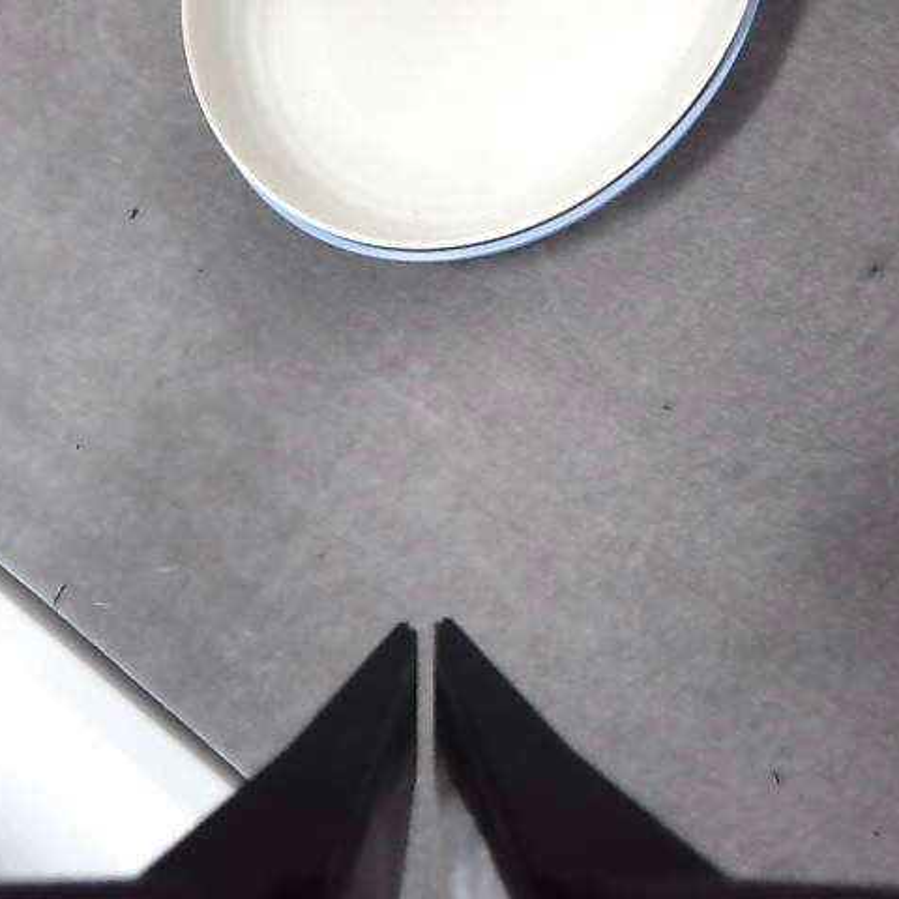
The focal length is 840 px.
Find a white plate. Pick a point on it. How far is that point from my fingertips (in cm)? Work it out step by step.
Where the fingertips would meet: pixel (428, 649), depth ≈ 12.3 cm
White plate: pixel (420, 130), depth ≈ 31.2 cm
Forward = object depth − fingertip depth = 31.2 − 12.3 = 18.9 cm
Right of the fingertips ≈ -0.1 cm
Down from the fingertips ≈ -14.7 cm
Total distance = √(forward² + right² + down²) = √(18.9² + (-0.1)² + (-14.7)²) = 23.9 cm
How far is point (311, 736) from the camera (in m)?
0.089
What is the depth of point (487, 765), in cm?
8.2
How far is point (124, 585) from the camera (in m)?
0.332
